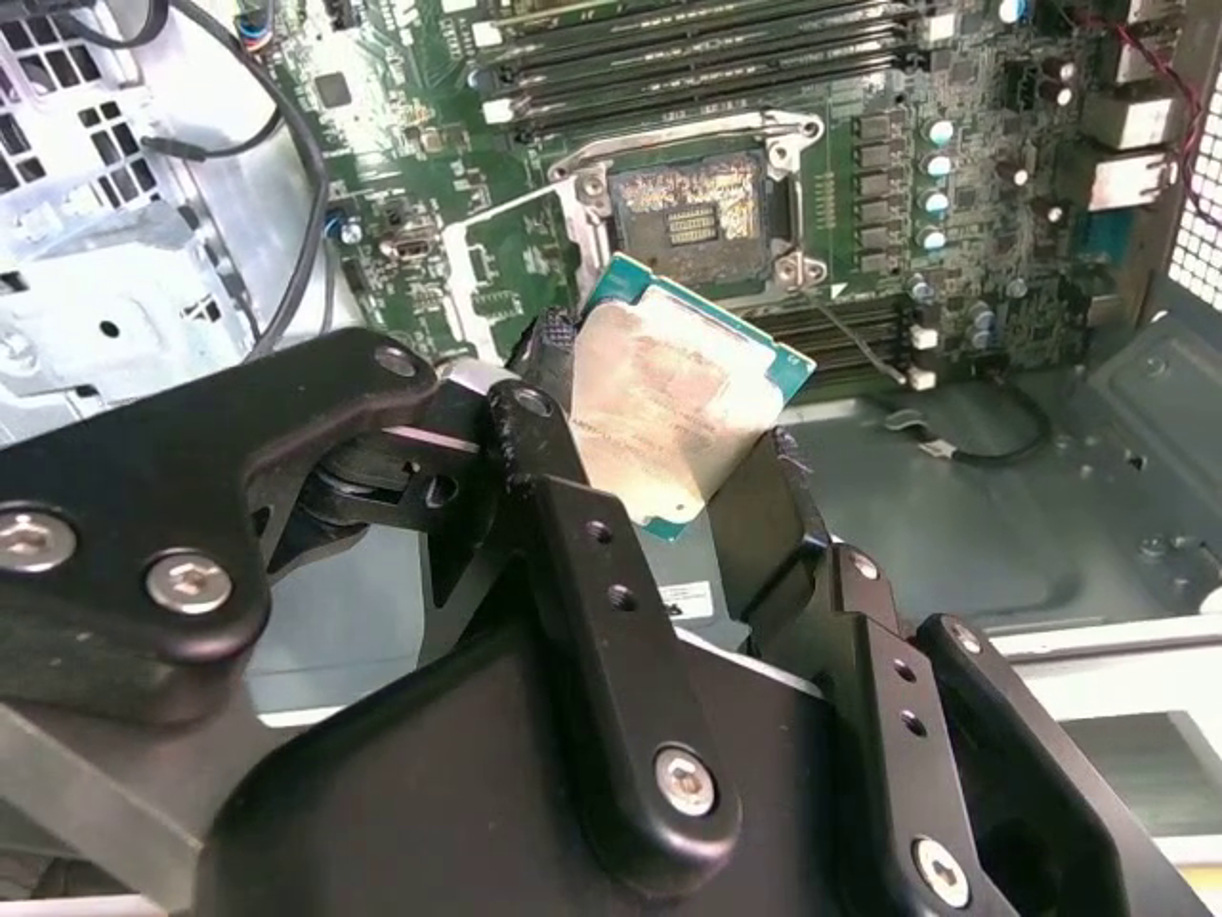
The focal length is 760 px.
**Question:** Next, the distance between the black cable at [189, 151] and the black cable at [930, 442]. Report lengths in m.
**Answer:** 0.315 m

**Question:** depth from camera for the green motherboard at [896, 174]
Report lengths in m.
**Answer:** 0.283 m

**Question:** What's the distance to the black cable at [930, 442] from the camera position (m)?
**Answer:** 0.310 m

